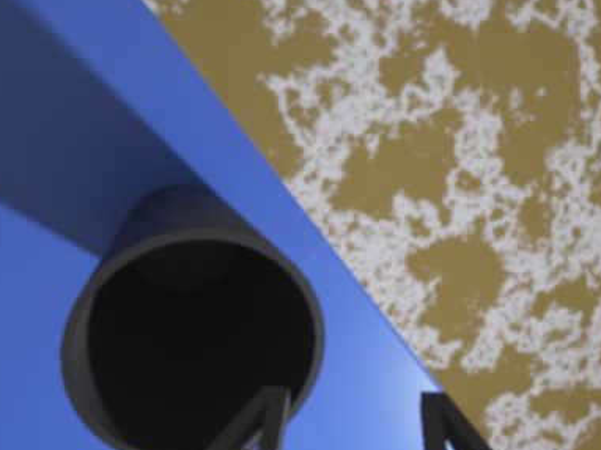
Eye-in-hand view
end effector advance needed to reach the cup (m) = 0.113
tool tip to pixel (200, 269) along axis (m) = 0.149
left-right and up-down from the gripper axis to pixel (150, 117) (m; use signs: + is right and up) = (-0.087, 0.014)
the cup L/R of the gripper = left
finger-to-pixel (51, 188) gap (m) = 0.190
